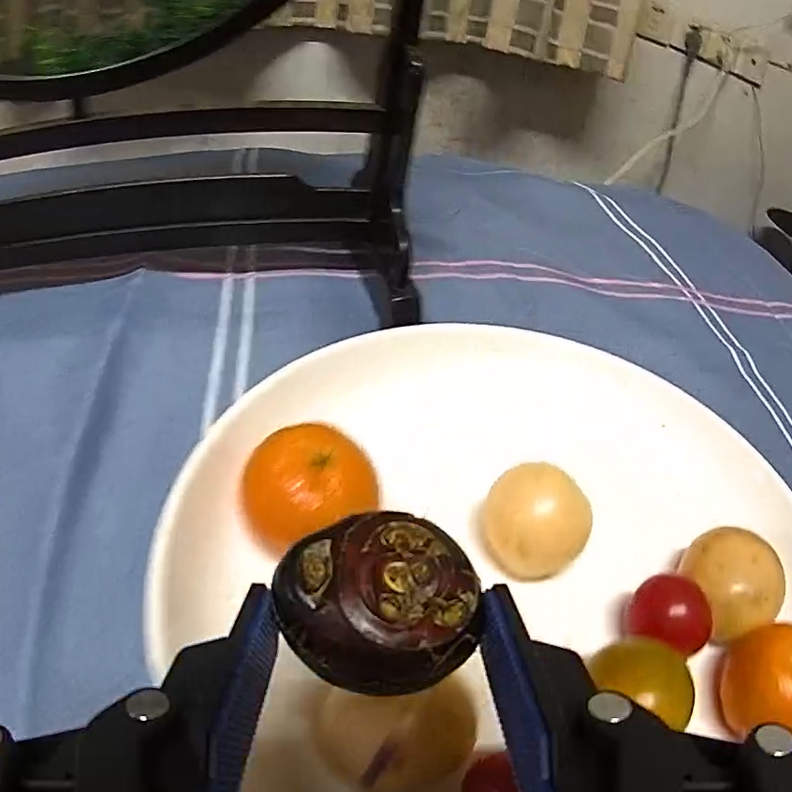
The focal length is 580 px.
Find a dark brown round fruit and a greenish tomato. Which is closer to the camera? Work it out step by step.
Dark brown round fruit: pixel (376, 592), depth: about 10.7 cm
Greenish tomato: pixel (642, 681), depth: about 13.7 cm
Comparison: 10.7 < 13.7
Answer: dark brown round fruit
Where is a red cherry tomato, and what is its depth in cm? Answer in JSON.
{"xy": [667, 612], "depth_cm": 16.7}
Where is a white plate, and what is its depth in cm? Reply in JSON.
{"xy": [470, 376], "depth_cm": 25.2}
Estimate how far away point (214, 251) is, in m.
0.35
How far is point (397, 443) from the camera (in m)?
0.23
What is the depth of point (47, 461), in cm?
21.3
